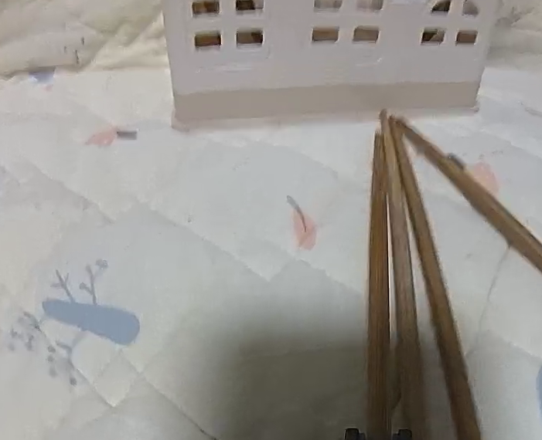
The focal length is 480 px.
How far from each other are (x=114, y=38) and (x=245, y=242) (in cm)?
20.5

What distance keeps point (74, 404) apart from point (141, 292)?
0.168ft

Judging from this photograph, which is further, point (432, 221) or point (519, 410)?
point (432, 221)

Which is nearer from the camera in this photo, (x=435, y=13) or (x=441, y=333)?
(x=441, y=333)

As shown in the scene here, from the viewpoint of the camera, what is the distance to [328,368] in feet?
0.485

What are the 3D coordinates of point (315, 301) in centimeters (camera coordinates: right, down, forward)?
(1.6, 2.9, 17.0)

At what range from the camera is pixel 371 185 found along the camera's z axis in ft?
0.733

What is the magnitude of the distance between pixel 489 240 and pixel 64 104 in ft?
0.908

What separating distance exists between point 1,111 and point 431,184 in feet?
0.945

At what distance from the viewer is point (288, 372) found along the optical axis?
0.148m

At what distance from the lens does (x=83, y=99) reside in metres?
0.305

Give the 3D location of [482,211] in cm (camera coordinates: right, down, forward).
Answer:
(9.6, -0.6, 20.3)

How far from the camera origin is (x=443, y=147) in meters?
0.247

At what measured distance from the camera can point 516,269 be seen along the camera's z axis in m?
0.176

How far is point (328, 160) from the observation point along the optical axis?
24.0 centimetres

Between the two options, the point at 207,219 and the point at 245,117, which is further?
the point at 245,117

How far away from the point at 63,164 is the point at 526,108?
0.977 ft

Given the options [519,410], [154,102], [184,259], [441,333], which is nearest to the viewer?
[519,410]

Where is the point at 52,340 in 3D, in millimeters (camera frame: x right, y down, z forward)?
(-85, 40, 164)

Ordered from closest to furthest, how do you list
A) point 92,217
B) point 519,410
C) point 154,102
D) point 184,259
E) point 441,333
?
1. point 519,410
2. point 441,333
3. point 184,259
4. point 92,217
5. point 154,102

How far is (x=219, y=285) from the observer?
7.07 inches

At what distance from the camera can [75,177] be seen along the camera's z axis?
24.4 centimetres

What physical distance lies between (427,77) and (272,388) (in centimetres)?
20.4
